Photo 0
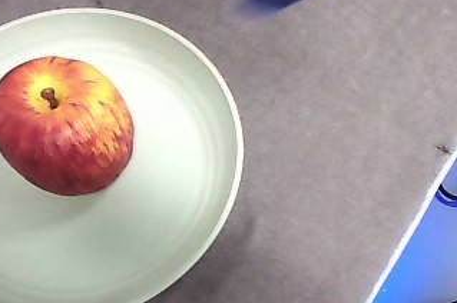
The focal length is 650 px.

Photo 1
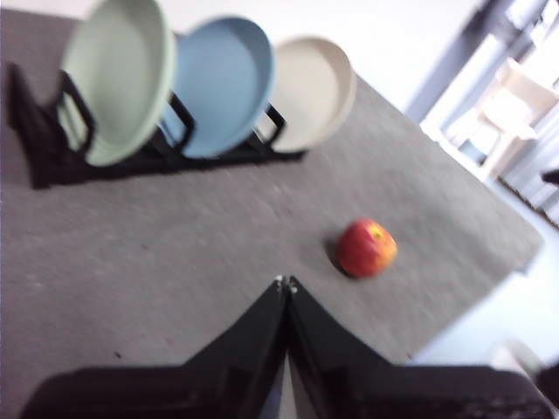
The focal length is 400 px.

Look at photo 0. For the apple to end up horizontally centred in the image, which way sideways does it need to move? right
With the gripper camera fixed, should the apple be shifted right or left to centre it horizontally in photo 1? left
